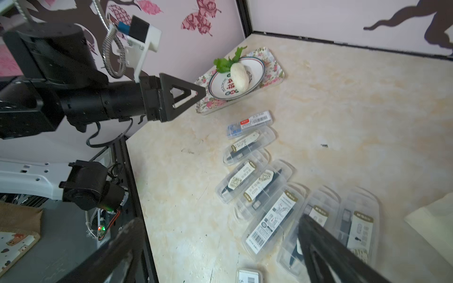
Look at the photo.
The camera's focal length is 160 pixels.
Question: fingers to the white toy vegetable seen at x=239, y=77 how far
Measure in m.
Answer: 0.442

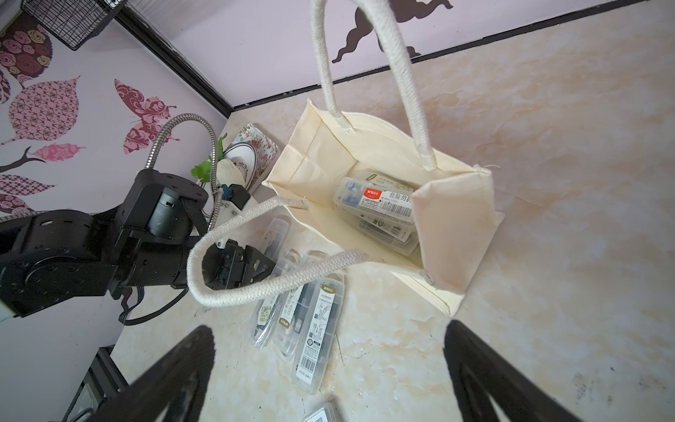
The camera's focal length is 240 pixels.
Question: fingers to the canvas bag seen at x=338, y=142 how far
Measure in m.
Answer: 0.273

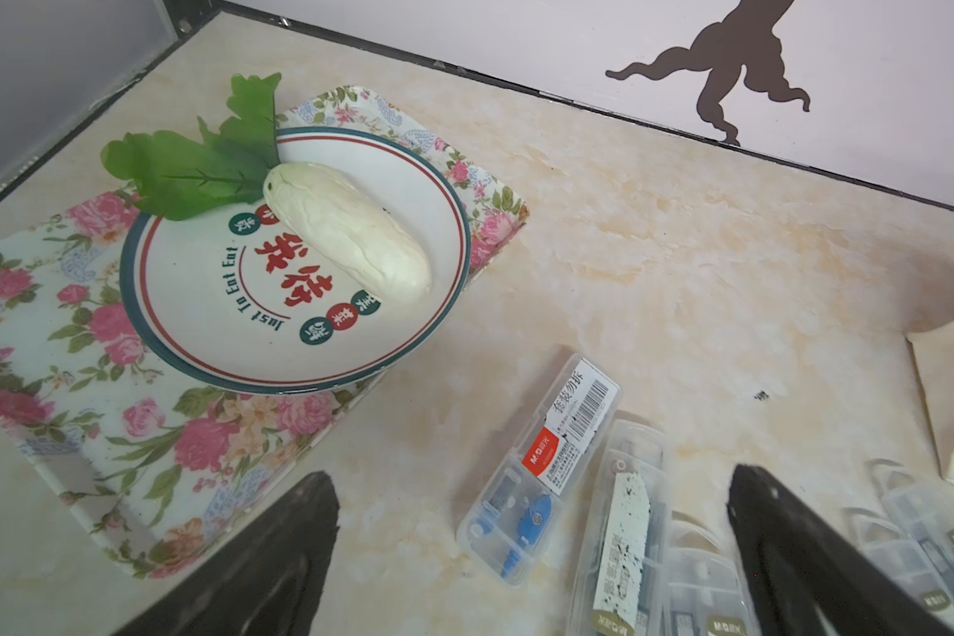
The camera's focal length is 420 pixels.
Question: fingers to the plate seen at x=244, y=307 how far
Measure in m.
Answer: 0.233

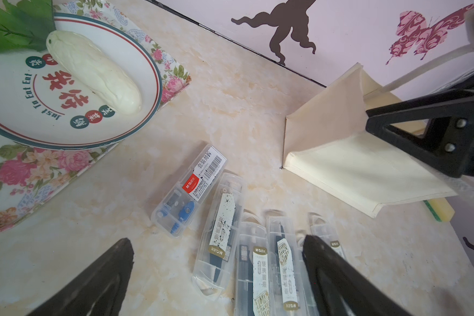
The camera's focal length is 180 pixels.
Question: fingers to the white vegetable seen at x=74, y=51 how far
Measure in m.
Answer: 0.246

